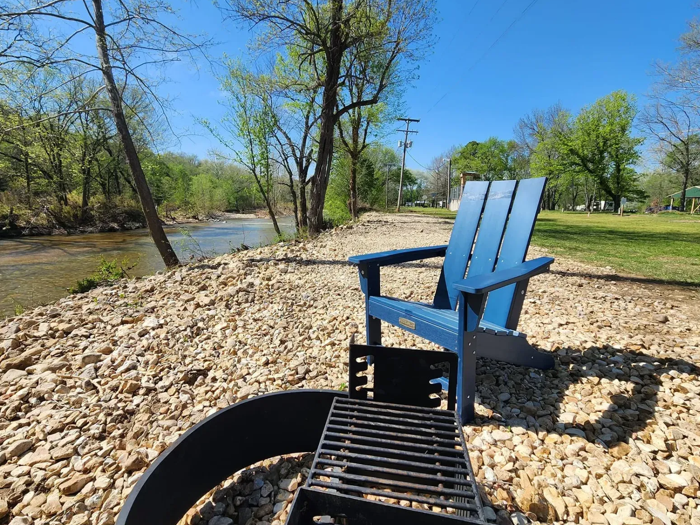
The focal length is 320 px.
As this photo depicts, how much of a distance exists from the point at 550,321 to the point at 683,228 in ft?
41.7

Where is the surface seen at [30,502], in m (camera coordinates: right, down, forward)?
(-1.32, 0.98, 1.30)

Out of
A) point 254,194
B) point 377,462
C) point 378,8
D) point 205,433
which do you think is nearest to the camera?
point 377,462

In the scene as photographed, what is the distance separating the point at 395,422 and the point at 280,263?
14.4 ft

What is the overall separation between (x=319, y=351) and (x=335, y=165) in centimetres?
1752

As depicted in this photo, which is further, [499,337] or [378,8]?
[378,8]

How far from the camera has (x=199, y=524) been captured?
1.30m

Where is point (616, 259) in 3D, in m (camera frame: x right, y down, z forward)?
(4.70, -0.09, 6.01)

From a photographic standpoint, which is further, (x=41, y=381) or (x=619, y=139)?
(x=619, y=139)

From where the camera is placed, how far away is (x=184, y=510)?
4.23 ft

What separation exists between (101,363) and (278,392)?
168 cm

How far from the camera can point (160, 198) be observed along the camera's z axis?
2264cm

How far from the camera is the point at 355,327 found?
3.01 m

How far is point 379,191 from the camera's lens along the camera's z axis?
26.1m

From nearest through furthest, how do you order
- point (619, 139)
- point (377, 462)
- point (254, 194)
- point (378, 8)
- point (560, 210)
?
point (377, 462)
point (378, 8)
point (254, 194)
point (619, 139)
point (560, 210)

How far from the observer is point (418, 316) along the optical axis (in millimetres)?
1947

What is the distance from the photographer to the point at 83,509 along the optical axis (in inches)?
50.4

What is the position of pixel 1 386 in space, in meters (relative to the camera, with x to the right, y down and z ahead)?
(-2.34, 0.82, 2.06)

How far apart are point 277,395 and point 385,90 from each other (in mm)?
13956

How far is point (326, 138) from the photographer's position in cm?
785

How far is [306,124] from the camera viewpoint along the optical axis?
1151 centimetres

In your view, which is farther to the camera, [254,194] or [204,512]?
[254,194]

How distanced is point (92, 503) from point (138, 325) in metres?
1.93
